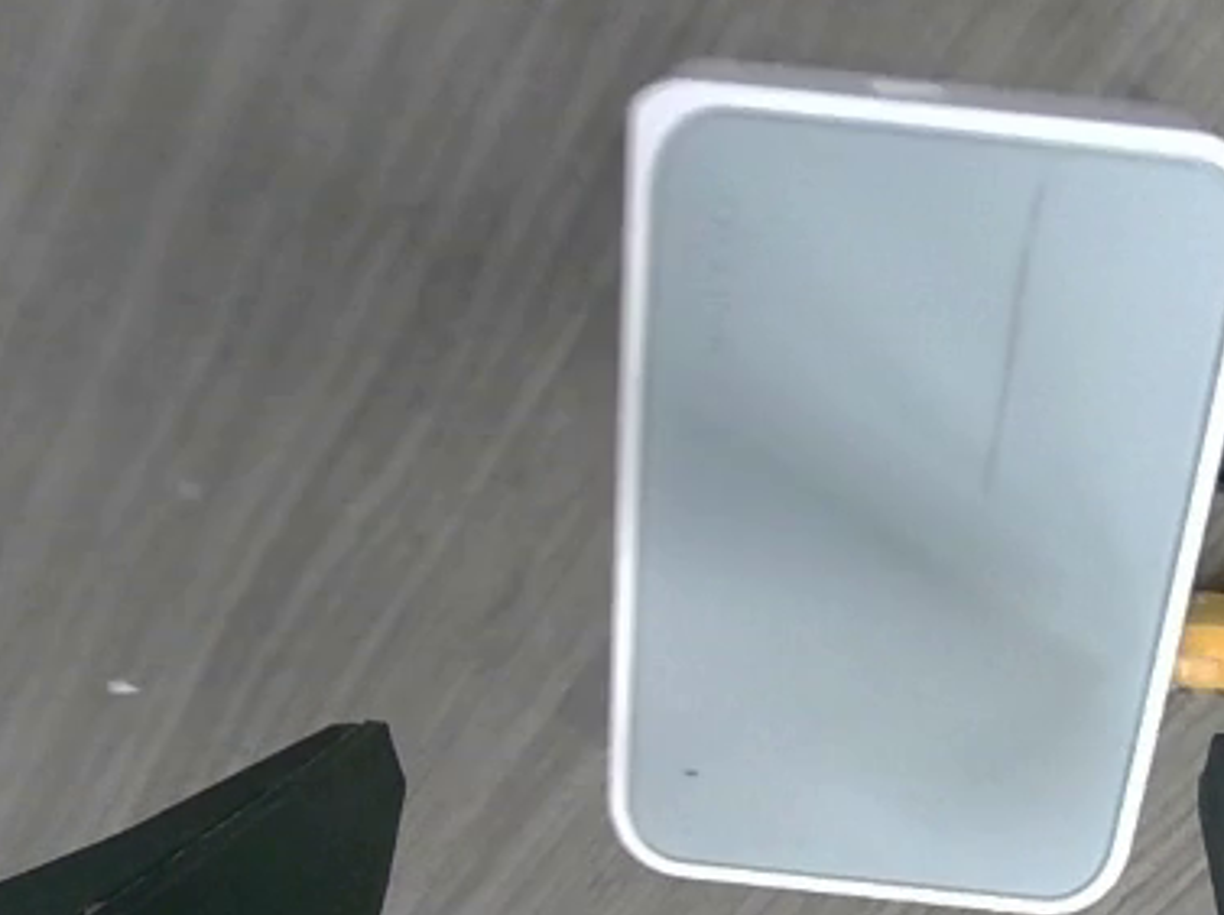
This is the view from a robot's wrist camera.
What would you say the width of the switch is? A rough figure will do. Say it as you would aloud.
Seven centimetres.
